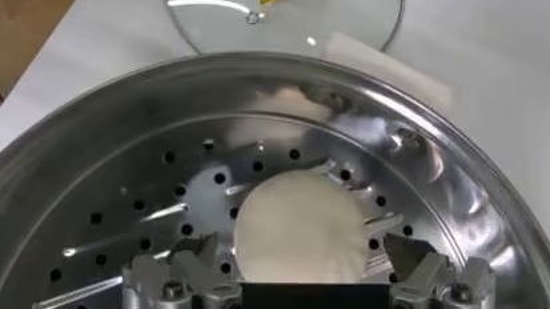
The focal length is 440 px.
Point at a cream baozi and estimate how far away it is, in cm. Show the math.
Position in the image: (301, 225)
Edge pixels: (235, 227), (366, 227)
Apparent span = 366 − 235 = 131 px
Physical span ≈ 7.1 cm
Depth = focal length × physical span / apparent span = 440 × 7.1 / 131 = 23.8 cm
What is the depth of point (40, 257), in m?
0.236
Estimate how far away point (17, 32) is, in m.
1.262
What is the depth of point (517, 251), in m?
0.201
